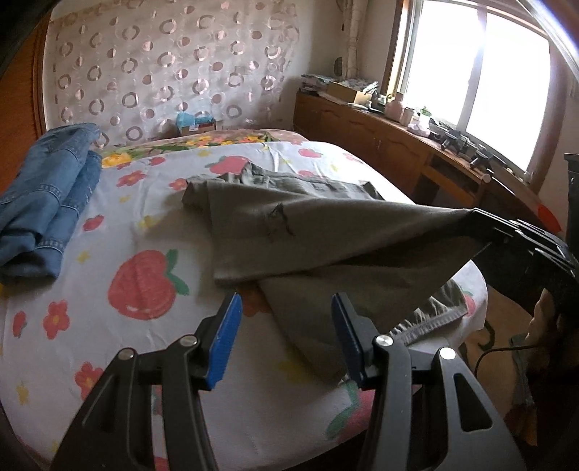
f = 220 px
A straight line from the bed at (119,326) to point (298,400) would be 0.15 metres long.
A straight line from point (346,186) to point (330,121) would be 1.62 metres long.
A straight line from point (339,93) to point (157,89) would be 1.52 metres long.
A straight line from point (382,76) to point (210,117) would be 1.57 metres long.
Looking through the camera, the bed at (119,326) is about 0.13 metres away.
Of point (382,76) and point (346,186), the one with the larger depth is point (382,76).
